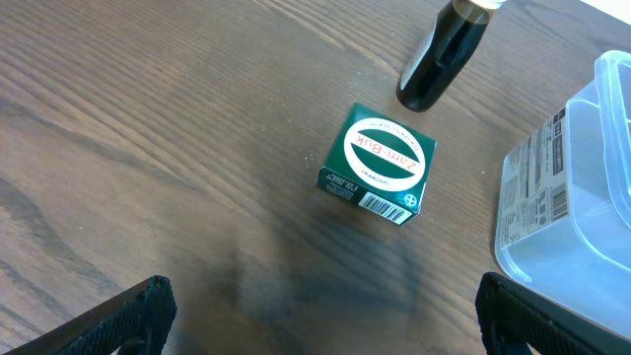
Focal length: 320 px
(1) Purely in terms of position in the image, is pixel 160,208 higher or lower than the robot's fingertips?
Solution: Pixel 160,208 is higher in the image.
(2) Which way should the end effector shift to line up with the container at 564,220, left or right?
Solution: Right, that's it.
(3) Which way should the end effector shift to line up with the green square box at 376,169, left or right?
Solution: Right, that's it.
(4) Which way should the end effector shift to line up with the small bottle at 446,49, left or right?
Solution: Right, that's it.
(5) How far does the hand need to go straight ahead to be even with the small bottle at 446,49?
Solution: The small bottle at 446,49: 164 millimeters.
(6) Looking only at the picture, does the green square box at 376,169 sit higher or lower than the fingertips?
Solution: The green square box at 376,169 is higher in the picture.
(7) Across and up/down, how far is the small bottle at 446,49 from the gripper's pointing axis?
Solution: Move the gripper 88 millimeters to the right and 55 millimeters up.
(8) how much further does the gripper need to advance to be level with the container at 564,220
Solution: The container at 564,220 is 58 millimeters ahead.
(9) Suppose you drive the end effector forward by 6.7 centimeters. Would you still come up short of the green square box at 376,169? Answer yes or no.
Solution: yes
